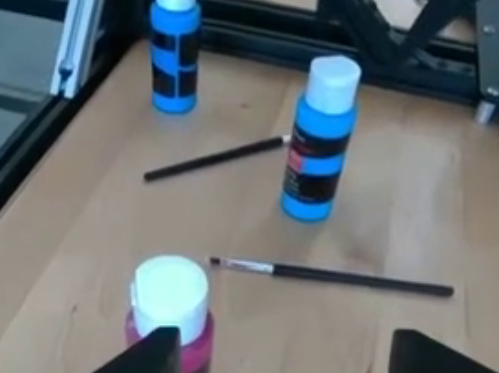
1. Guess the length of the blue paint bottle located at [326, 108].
3.9 in
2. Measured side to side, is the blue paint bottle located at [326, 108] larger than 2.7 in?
nope
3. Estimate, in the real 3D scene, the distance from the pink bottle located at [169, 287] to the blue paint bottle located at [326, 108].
6.4 in
